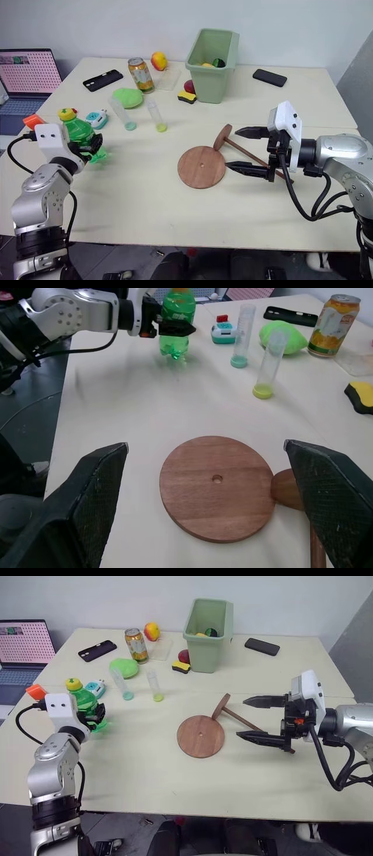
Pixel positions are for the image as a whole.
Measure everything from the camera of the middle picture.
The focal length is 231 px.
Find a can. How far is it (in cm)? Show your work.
Position in the image: (329, 324)
Opposite edges: (318, 317), (347, 332)
Size in the image = √((347 − 318)² + (332 − 317)²) = 33 px
True size ≈ 6.4 cm
Depth = focal length × true size ÷ size in the image = 231 × 6.4 ÷ 33 = 44.8 cm
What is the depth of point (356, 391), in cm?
39.5
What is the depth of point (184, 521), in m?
0.247
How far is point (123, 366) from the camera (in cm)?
47.0
